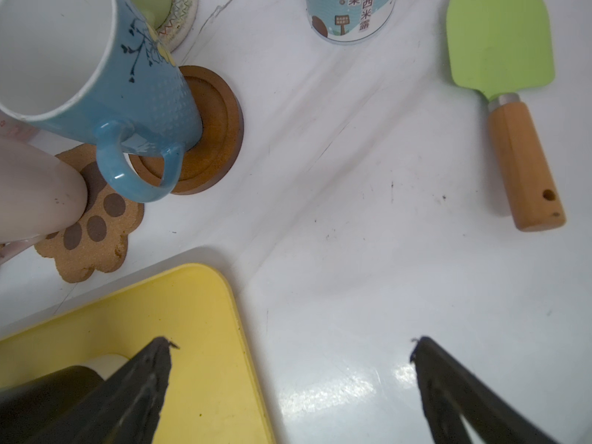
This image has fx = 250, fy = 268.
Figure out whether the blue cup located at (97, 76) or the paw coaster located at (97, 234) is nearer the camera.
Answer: The blue cup.
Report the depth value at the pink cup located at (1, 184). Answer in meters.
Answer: 0.151 m.
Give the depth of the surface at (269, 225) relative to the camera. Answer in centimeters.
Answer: 20.7 cm.
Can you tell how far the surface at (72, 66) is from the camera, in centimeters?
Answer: 15.1 cm.
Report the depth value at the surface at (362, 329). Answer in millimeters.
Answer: 191 mm.
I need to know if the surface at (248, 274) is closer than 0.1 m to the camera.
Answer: No.
